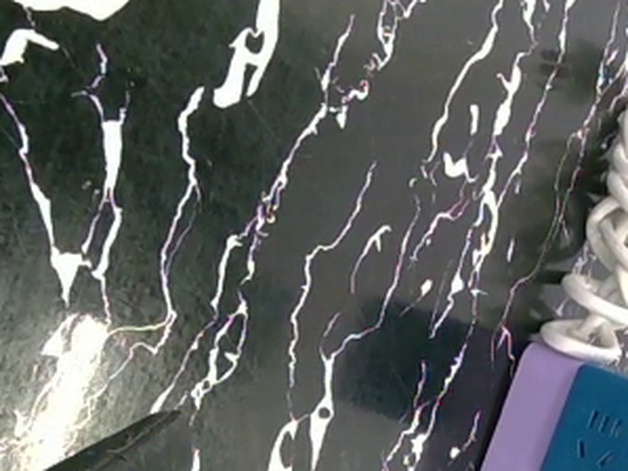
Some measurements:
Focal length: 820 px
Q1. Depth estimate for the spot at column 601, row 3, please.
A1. Roughly 14.6 inches.

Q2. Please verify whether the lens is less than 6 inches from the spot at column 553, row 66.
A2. No.

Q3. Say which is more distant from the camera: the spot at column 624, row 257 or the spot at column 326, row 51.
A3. the spot at column 624, row 257

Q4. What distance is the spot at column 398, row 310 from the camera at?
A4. 12.3 inches from the camera.

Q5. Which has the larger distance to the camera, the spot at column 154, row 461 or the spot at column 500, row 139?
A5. It's the spot at column 500, row 139.

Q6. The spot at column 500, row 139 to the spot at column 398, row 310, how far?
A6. It's about 3.4 inches.

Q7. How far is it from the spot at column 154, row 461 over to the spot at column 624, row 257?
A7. Straight line: 11.8 inches.

